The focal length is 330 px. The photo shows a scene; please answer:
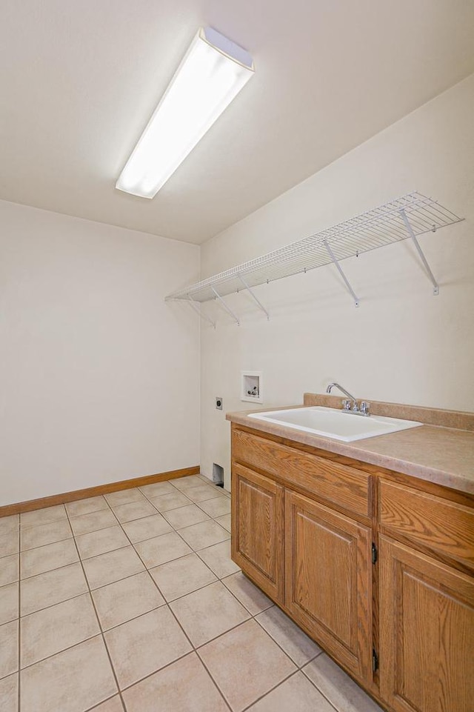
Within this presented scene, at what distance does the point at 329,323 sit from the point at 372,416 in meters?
0.62

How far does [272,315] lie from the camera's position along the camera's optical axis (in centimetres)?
245

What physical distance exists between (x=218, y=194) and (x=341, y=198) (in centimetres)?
92

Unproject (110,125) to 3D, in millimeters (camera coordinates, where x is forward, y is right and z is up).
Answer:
(1696, -657, 1198)

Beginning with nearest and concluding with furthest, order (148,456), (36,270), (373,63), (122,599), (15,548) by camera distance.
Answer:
(373,63)
(122,599)
(15,548)
(36,270)
(148,456)

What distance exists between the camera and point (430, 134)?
150 centimetres

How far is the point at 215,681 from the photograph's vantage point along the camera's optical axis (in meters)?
1.21

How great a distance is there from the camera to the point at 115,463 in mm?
2998

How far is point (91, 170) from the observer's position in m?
2.09

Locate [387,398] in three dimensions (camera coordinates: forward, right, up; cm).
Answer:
(166, 76, -21)

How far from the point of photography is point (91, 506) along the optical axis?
2.68 metres

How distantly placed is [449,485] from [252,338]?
1935 millimetres

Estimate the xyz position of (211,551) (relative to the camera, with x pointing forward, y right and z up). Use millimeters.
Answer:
(2035, -159, -1220)

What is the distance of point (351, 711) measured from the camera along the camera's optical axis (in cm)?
111

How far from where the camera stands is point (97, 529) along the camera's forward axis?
7.61 ft

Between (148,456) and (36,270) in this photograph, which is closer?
(36,270)

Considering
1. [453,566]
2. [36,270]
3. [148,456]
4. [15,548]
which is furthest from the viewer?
[148,456]

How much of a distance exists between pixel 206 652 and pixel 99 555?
0.98m

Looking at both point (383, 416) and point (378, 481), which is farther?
point (383, 416)

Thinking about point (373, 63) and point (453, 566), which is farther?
point (373, 63)

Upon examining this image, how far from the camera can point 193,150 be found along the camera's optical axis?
74.9 inches

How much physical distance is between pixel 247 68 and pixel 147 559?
2505mm

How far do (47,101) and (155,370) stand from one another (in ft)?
7.02
